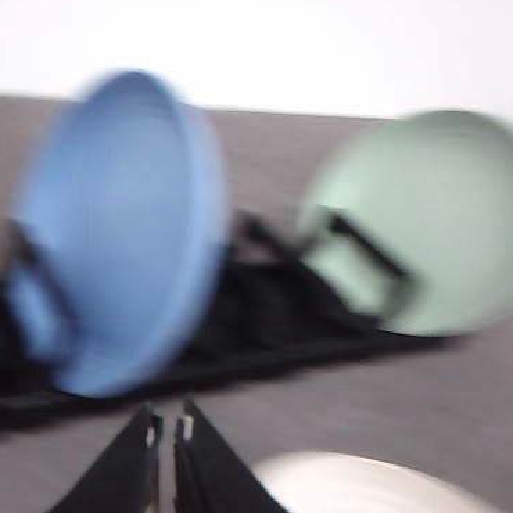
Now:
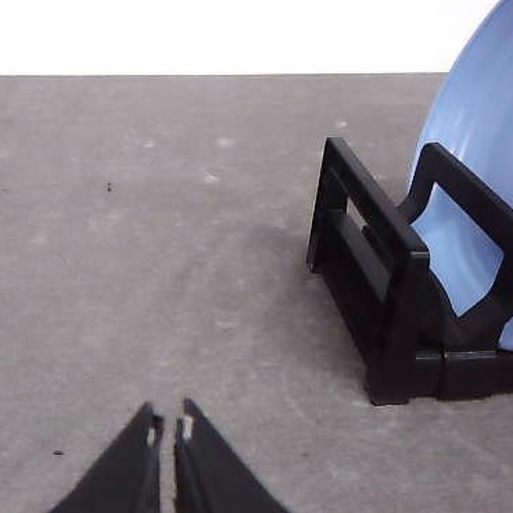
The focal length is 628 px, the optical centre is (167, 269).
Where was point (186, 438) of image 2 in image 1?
on the gripper
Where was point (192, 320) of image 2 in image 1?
out of view
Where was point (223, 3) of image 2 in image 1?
out of view
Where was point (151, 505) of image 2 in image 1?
on the gripper
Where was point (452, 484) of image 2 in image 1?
[23, 503]
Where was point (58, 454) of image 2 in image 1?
out of view
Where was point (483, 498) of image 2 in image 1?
[42, 510]
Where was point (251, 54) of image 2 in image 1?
out of view
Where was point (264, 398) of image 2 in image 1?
out of view
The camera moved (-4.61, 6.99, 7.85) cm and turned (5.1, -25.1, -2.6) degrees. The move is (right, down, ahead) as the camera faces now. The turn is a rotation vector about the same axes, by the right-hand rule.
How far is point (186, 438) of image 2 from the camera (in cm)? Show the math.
In image 1: it moves with the camera, so can't triangulate
Estimated depth ≈ 10.8 cm
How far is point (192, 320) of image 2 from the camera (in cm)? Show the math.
In image 1: out of view, so can't triangulate
Estimated depth ≈ 33.0 cm
